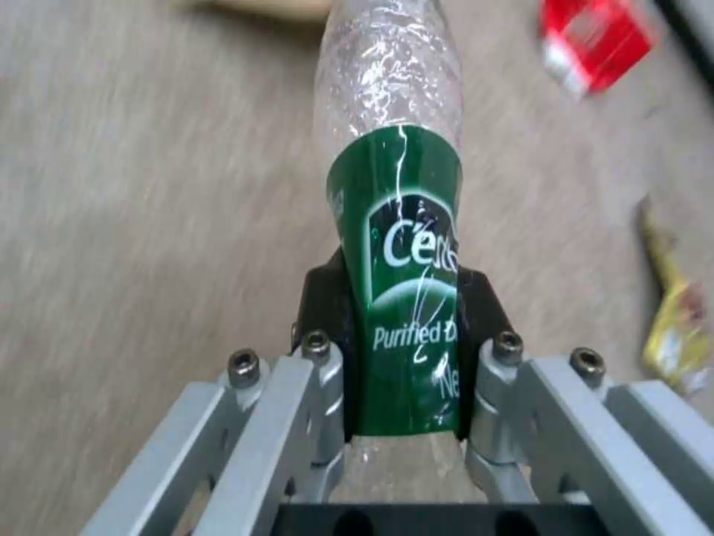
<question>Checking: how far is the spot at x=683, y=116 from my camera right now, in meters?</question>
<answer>Estimated at 0.658 m.</answer>
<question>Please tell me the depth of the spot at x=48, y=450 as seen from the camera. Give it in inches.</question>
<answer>It's 5.6 in away.</answer>
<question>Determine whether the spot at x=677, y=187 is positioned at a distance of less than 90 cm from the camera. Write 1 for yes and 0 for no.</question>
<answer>1</answer>
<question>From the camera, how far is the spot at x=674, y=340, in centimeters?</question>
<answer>It's about 35.2 cm away.</answer>
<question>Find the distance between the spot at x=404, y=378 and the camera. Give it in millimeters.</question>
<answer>Somewhere near 94 mm.</answer>
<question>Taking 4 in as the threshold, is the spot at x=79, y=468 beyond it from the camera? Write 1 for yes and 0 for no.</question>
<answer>1</answer>
